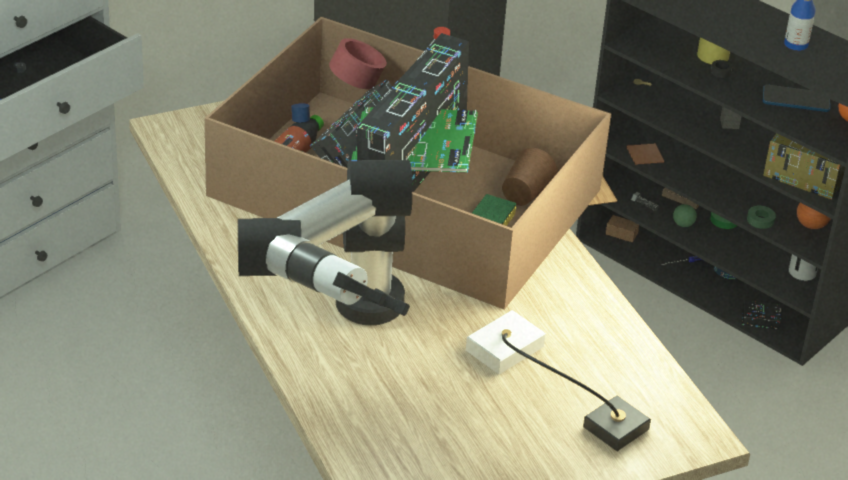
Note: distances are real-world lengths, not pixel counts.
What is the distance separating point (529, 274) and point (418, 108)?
34.4cm

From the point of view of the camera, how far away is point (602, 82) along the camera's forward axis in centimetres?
460.8

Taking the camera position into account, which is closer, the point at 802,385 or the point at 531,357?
the point at 531,357

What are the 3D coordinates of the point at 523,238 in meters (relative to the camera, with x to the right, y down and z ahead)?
(0.166, -0.003, 3.183)

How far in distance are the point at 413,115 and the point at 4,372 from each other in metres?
1.554

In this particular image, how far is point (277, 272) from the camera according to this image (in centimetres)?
288.0

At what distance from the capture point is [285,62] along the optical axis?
11.558 feet

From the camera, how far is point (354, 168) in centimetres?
295.2

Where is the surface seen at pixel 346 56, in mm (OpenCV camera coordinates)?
(-141, -334, 3467)

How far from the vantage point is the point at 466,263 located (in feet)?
10.519

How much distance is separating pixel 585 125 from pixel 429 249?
16.29 inches

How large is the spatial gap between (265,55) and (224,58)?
0.119m

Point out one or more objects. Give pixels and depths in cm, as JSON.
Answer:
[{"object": "cap", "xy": [300, 112], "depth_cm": 351.5}]

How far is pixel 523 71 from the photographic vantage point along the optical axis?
216.92 inches

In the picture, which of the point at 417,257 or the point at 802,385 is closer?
the point at 417,257

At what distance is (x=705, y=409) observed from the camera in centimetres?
305.5

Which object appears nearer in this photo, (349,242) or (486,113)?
(349,242)

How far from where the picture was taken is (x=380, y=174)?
2.949 metres
